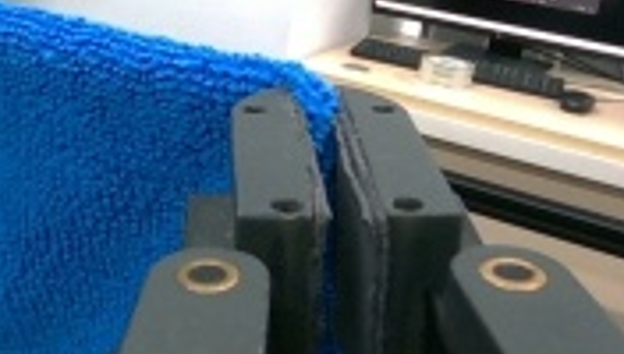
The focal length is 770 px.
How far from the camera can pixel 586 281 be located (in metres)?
1.378

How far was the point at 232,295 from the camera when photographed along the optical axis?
0.065 meters

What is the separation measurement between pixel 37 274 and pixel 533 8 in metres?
1.653

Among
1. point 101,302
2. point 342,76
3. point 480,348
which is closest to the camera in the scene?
point 480,348

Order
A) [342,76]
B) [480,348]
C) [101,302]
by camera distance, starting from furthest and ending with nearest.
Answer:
[342,76] > [101,302] > [480,348]

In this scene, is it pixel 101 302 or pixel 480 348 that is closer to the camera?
pixel 480 348

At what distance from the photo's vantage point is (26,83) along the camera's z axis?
0.141 m

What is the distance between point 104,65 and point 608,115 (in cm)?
147.8

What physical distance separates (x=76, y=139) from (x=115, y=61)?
0.059 feet

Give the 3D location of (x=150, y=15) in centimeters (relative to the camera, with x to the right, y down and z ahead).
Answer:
(-33.4, -33.4, 155.0)

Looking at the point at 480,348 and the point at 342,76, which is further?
the point at 342,76

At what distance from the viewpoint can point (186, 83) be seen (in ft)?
0.394

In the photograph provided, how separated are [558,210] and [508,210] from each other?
2.39 inches

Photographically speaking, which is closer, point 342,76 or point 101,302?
point 101,302

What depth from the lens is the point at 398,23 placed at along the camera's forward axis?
1918mm

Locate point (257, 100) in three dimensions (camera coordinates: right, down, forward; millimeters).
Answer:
(-8, -11, 109)

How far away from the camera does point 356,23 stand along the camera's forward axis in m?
1.762

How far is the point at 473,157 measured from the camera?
4.463 ft

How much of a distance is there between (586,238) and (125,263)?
3.134 ft

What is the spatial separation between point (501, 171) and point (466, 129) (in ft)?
0.309

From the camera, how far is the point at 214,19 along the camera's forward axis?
149.2cm

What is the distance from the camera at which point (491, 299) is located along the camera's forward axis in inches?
2.71

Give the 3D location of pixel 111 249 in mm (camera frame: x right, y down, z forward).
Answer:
(-37, 13, 140)
